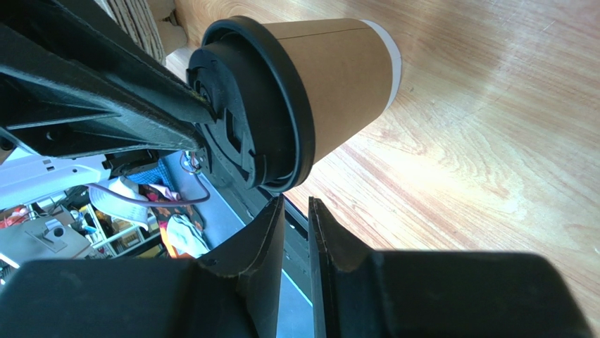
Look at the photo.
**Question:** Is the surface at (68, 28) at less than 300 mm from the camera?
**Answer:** Yes

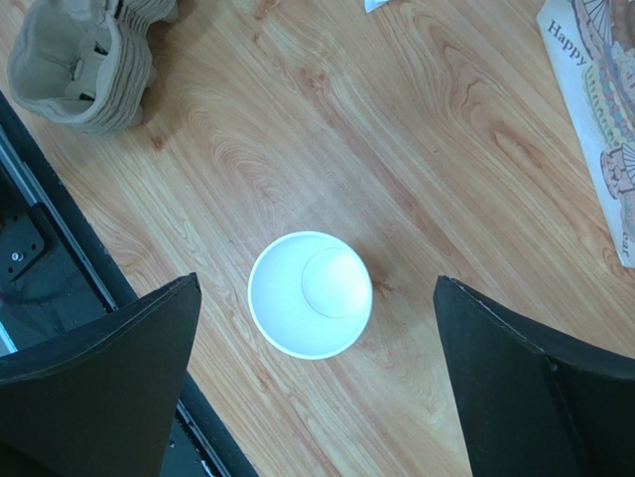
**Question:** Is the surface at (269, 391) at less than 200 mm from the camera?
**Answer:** No

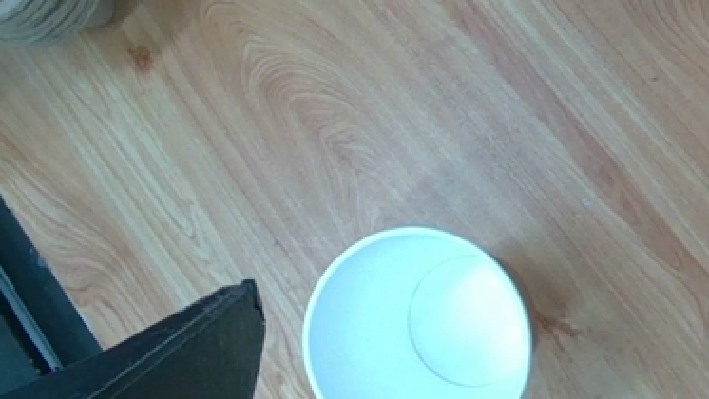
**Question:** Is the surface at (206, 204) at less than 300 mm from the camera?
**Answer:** No

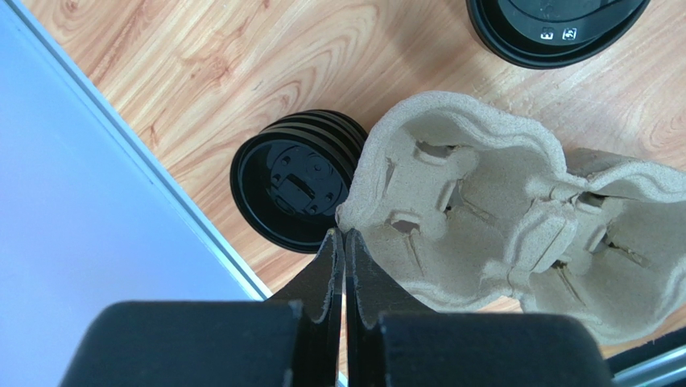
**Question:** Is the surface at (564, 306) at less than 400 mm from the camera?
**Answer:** Yes

